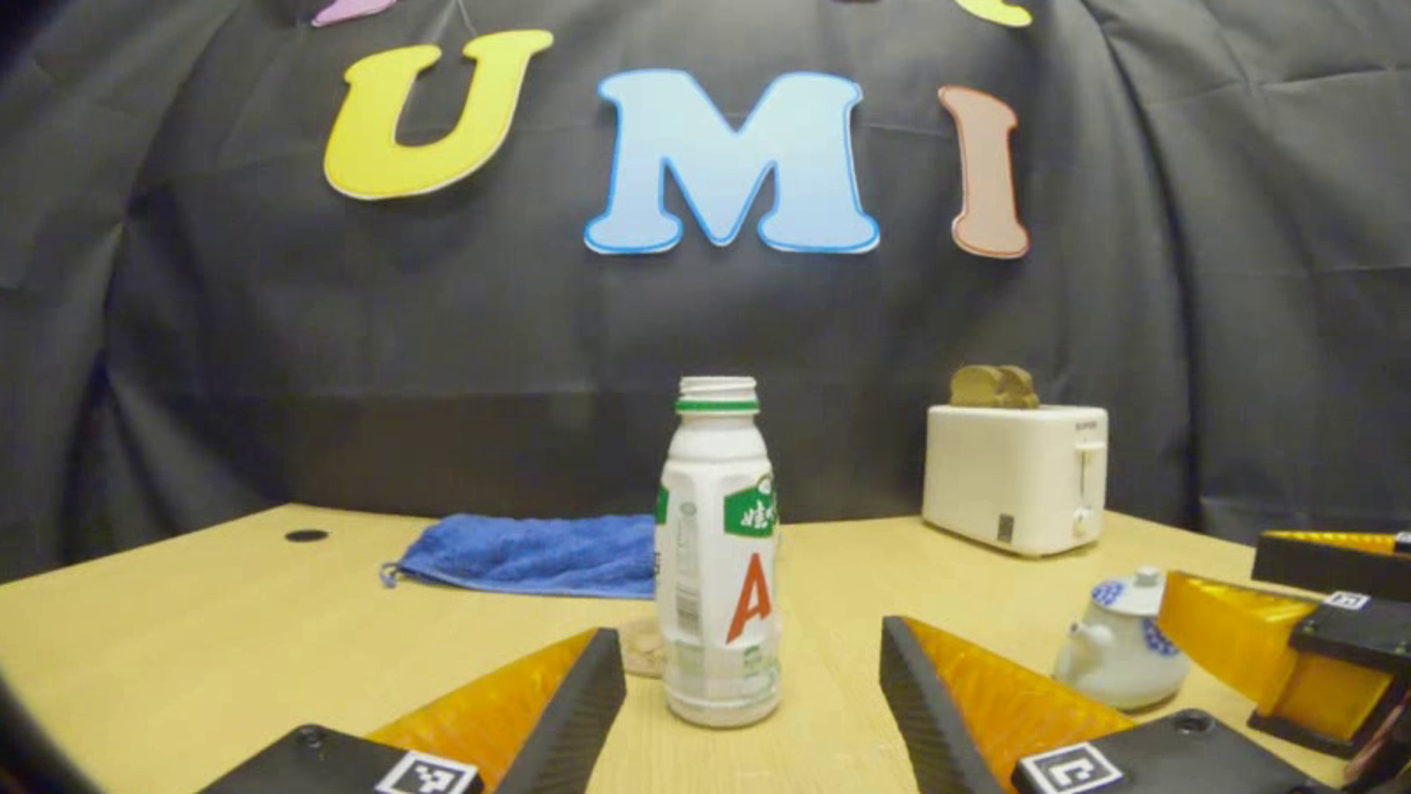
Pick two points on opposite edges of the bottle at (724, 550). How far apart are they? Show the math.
Physical size: about 5.9 cm
Edges: (655, 553), (775, 549)
Apparent size = sqrt((775 - 655)^2 + (553 - 549)^2) = 120 px
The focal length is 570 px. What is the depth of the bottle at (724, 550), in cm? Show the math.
Distance = focal length * physical size / apparent size = 570 * 5.9 / 120 = 28.0 cm
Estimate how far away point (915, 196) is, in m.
0.687
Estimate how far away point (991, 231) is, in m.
0.713
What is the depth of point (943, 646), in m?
0.115
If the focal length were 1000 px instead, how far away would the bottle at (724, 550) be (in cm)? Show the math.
Distance = focal length * physical size / apparent size = 1000 * 5.9 / 120 = 49.2 cm
